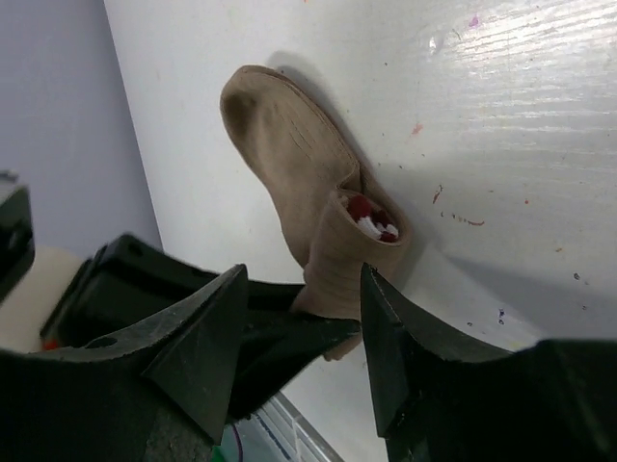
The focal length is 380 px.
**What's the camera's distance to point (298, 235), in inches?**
about 9.1 in

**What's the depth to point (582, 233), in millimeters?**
about 110 mm

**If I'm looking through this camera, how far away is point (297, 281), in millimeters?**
about 274 mm

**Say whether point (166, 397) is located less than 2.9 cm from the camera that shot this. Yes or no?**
no

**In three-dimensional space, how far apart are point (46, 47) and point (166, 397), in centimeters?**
about 71.3 cm

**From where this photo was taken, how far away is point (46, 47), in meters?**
about 0.581 m

